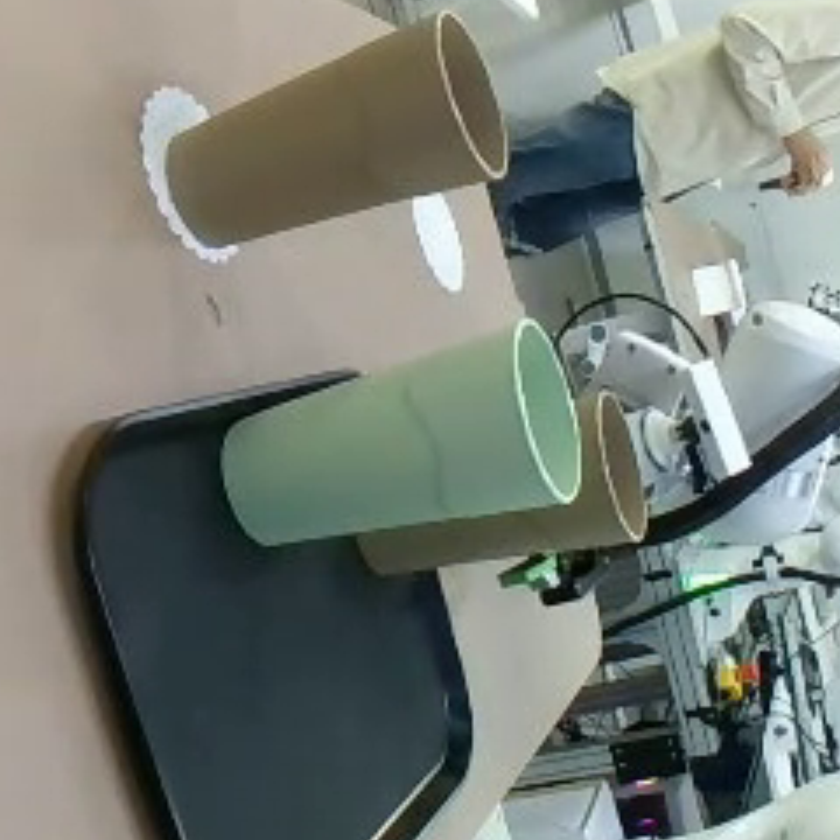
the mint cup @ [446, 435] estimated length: 17 cm
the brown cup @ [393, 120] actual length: 17 cm
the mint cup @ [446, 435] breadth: 7 cm
